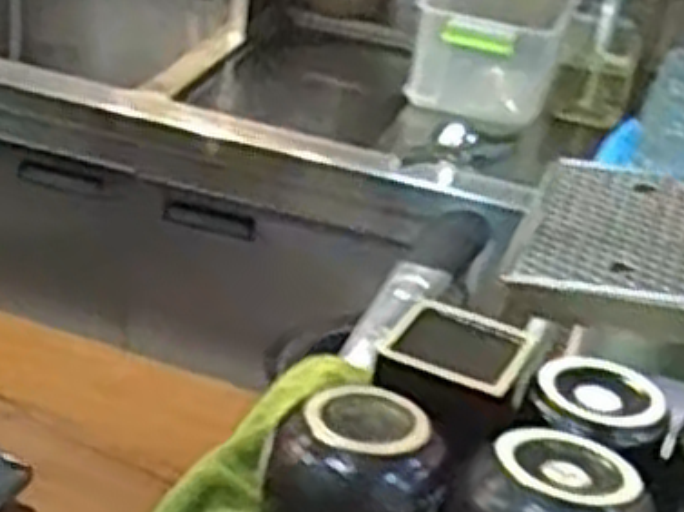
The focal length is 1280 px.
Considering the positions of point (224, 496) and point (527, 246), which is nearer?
point (224, 496)

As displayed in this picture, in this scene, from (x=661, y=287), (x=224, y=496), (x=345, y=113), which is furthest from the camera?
(x=345, y=113)

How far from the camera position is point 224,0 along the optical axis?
217.2cm

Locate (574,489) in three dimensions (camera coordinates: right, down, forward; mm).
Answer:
(84, 85, 469)

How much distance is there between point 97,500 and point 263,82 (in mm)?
1508

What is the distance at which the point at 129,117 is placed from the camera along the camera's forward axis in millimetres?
1949

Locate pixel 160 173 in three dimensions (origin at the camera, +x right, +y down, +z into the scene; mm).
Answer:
(-262, -119, 1849)

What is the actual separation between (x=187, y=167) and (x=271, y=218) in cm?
15.2

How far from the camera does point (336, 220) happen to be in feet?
5.956

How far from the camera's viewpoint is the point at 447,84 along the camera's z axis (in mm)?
1902

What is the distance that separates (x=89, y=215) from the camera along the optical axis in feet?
6.403

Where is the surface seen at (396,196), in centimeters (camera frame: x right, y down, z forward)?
(7.3, -7.9, 179.5)

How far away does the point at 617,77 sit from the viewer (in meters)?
1.939

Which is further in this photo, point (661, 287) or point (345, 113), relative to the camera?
point (345, 113)

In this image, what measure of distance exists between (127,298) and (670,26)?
3.032 ft

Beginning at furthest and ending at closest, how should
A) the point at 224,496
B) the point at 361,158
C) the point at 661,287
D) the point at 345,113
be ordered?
the point at 345,113, the point at 361,158, the point at 661,287, the point at 224,496

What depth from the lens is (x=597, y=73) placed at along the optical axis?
1.940 meters

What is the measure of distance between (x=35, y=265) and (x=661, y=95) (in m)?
0.981

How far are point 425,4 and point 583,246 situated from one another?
36.12 inches

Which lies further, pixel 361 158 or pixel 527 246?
pixel 361 158

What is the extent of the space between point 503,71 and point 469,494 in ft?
4.719

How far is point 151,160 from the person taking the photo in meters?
1.882

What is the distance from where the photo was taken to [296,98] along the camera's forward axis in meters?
2.033
